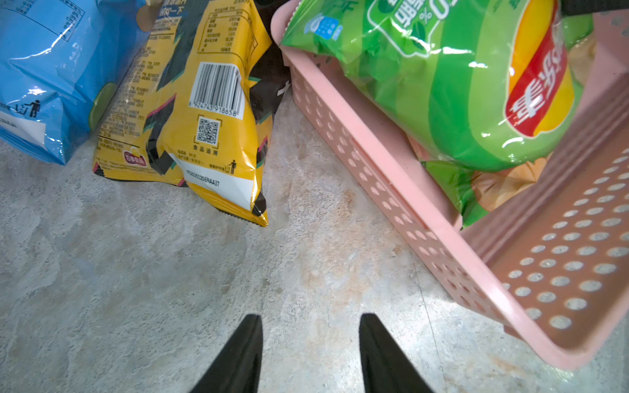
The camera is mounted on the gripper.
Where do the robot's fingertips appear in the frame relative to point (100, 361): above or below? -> Above.
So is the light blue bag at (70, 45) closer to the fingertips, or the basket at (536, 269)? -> The basket.
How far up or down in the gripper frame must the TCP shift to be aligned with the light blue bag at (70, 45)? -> Up 11.0 cm.
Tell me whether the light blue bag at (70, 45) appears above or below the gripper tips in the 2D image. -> Above.
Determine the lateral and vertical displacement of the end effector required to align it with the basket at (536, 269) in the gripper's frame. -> Right 17.4 cm and down 3.3 cm.
